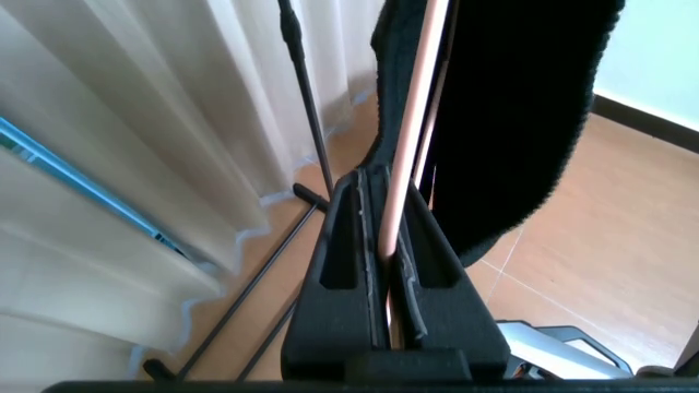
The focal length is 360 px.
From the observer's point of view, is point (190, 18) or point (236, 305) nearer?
point (190, 18)

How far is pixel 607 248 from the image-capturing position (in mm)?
1224

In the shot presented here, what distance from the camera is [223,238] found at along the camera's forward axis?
1.164m

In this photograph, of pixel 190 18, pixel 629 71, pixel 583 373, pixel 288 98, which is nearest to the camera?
pixel 190 18

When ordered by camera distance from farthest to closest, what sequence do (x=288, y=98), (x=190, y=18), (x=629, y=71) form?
(x=629, y=71) > (x=288, y=98) > (x=190, y=18)

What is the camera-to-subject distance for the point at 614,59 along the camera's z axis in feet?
4.420

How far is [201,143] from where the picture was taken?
2.788 feet

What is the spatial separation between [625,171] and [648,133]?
0.692ft

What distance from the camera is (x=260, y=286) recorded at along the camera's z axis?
125.2 centimetres

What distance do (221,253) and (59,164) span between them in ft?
2.006

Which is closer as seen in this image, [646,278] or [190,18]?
[190,18]

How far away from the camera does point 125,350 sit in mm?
1038

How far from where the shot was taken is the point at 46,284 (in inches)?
27.91

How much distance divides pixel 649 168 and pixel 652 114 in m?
0.214

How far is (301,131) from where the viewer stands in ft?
3.978

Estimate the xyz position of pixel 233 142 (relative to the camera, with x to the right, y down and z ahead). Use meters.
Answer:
(-0.302, -0.145, 0.951)

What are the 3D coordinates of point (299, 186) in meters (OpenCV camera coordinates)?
(-0.181, -0.042, 1.393)

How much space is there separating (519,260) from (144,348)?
1.277 metres

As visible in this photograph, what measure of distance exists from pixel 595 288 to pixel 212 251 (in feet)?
4.109

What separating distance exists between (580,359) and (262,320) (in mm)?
914

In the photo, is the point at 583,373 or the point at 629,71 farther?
the point at 629,71

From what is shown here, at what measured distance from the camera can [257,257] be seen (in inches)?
51.21

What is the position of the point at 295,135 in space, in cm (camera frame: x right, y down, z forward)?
(-17.0, -20.3, 119.1)
